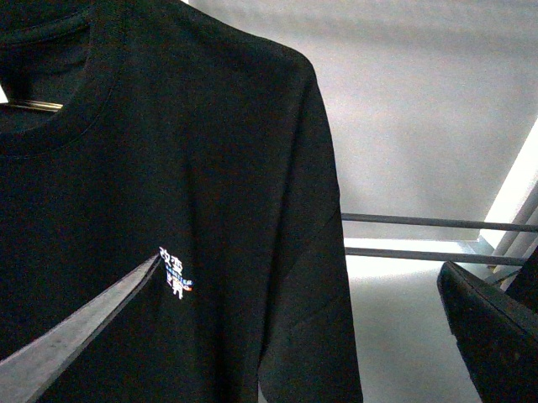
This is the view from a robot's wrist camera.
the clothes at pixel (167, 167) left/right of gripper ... Left
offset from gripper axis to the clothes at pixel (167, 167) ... 8.2 cm left and 2.8 cm down
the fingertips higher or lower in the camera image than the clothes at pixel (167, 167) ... Lower
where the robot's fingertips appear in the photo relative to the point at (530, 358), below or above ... Above
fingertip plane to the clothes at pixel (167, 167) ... 14.1 cm
